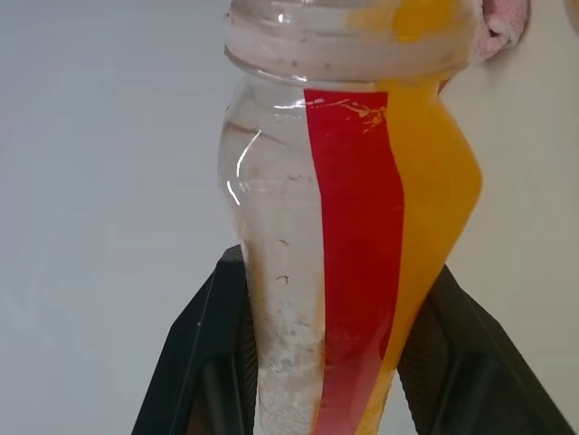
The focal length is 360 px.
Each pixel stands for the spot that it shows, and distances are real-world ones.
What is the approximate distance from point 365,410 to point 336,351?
0.025 meters

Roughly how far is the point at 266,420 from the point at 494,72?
43.0 cm

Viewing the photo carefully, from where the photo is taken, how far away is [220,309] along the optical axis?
6.5 centimetres

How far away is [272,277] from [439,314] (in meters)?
0.031

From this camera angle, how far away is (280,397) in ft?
0.265

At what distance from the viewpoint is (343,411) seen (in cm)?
8.2

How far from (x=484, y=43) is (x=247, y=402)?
17.67 inches

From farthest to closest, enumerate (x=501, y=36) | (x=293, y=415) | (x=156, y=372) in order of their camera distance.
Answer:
(x=501, y=36) → (x=293, y=415) → (x=156, y=372)

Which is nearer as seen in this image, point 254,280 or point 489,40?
point 254,280

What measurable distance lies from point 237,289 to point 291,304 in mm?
11

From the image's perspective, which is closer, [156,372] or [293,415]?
[156,372]

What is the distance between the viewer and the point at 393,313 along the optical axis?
0.221 feet

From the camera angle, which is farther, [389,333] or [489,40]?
[489,40]

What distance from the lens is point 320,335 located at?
0.069 meters

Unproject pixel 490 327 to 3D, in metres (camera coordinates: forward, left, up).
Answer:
(0.065, -0.036, -0.021)

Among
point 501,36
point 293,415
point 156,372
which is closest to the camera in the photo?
point 156,372

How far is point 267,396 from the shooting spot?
8.2cm

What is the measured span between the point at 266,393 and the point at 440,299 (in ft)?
0.146

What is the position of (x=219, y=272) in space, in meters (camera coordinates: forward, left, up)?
(0.073, 0.015, -0.012)

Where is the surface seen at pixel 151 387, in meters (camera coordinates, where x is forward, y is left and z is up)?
(0.059, 0.024, -0.029)

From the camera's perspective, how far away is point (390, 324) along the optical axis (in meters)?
0.068

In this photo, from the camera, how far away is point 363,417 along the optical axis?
8.5 centimetres

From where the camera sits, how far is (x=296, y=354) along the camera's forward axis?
2.84 inches
